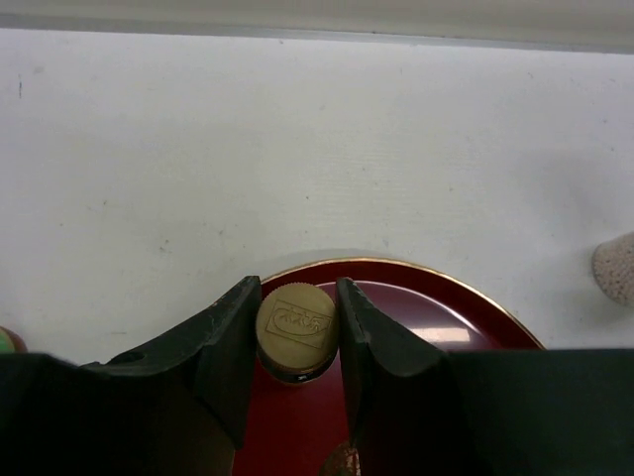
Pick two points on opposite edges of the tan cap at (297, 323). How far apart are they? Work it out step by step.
Actual span ≈ 2.8 cm
Edge pixels: (297, 284), (297, 371)
Span in pixels = 371 - 284 = 87 px
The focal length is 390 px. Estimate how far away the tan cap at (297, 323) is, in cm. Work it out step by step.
Depth = focal length · actual span / span in pixels = 390 · 2.8 / 87 = 12.6 cm
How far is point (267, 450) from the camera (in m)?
0.245
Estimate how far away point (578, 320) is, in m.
0.298
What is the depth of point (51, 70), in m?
0.328
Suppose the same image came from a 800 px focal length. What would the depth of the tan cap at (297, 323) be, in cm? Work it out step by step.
Depth = focal length · actual span / span in pixels = 800 · 2.8 / 87 = 25.7 cm
